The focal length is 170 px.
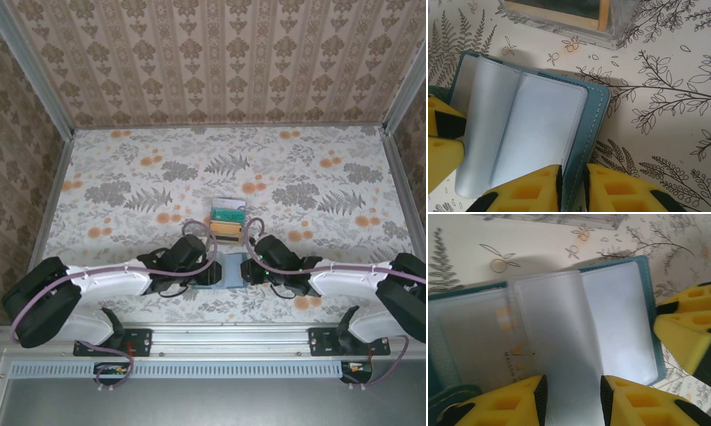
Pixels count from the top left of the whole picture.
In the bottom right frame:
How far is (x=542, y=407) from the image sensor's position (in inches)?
3.18

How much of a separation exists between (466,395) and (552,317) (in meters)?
0.055

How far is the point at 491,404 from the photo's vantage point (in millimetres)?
63

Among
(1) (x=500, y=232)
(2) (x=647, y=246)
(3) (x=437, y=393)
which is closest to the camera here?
(3) (x=437, y=393)

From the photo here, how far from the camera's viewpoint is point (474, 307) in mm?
82

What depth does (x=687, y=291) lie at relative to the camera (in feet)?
0.447

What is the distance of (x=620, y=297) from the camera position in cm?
11.9

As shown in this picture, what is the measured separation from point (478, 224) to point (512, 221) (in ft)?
0.063

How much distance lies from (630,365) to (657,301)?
7.4cm

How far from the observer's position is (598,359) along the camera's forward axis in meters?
0.111

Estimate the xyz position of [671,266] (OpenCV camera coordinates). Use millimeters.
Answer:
(102, -55, 174)

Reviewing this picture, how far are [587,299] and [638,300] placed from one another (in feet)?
0.143

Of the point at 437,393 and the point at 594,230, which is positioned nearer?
the point at 437,393

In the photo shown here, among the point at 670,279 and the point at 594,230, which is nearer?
the point at 594,230

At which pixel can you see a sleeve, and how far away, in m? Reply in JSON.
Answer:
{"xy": [556, 337], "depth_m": 0.096}

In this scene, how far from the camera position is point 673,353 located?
0.117 metres

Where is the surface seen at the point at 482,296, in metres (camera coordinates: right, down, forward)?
(-0.043, -0.012, 0.084)

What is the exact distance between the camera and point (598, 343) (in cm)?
11.3
